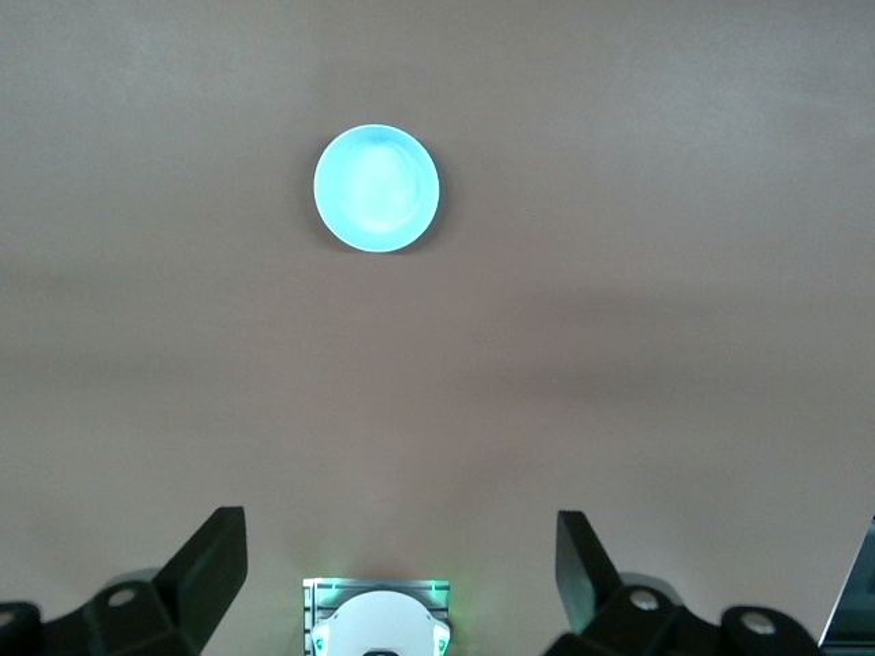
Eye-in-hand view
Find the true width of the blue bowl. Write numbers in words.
one hundred twenty millimetres
